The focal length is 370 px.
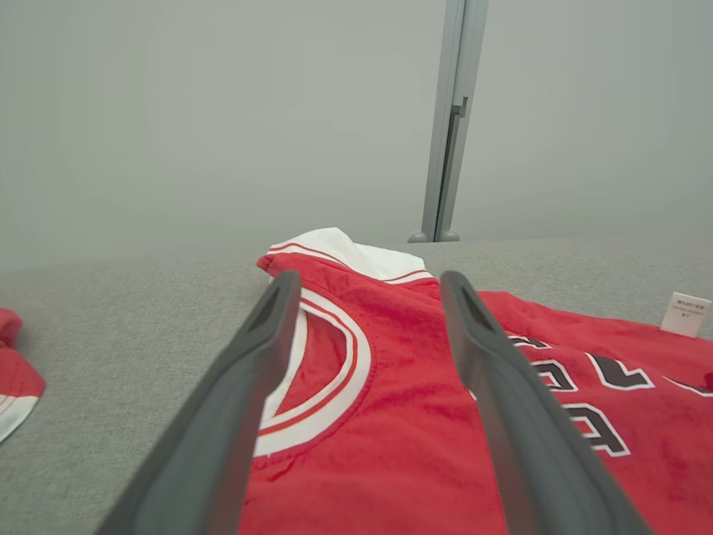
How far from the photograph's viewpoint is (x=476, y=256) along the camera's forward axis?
40.0 centimetres

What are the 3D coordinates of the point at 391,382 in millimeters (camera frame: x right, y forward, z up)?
(23, 231, -73)

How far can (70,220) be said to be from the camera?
0.656 meters

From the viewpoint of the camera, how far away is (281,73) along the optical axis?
57.1 cm

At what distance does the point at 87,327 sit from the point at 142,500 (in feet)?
1.002

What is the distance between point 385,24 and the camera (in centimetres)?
54.8

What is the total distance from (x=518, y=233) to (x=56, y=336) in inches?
30.06

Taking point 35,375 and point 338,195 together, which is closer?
point 35,375

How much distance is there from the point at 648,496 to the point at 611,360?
7.4cm

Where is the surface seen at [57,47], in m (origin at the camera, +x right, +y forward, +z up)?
(-0.435, 0.523, 0.320)

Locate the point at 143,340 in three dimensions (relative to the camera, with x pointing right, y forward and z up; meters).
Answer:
(-0.158, 0.279, -0.055)

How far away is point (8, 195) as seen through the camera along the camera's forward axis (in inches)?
24.53

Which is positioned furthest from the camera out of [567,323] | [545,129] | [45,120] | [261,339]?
[545,129]

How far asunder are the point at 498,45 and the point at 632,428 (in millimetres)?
610

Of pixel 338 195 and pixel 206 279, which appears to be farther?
pixel 338 195

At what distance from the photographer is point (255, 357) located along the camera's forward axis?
76 mm

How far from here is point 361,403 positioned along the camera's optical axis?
0.220 m

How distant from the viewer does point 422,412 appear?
8.44 inches

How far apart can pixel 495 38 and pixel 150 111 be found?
0.572m

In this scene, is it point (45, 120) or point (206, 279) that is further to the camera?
point (45, 120)

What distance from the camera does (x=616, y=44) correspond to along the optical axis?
0.583m

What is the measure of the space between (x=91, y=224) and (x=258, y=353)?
29.34 inches

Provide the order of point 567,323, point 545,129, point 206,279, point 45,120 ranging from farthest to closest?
1. point 545,129
2. point 45,120
3. point 206,279
4. point 567,323
